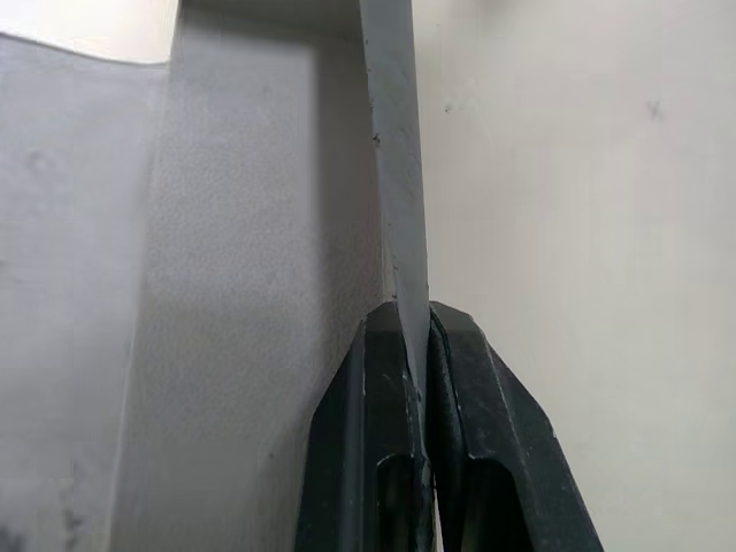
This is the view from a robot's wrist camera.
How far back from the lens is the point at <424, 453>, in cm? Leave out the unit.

6.7

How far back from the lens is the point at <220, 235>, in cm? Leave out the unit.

10.4

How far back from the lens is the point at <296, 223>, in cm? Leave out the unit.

10.8

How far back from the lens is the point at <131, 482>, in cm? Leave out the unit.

8.2

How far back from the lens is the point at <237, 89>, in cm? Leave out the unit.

12.0

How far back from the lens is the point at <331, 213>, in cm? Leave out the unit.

11.0

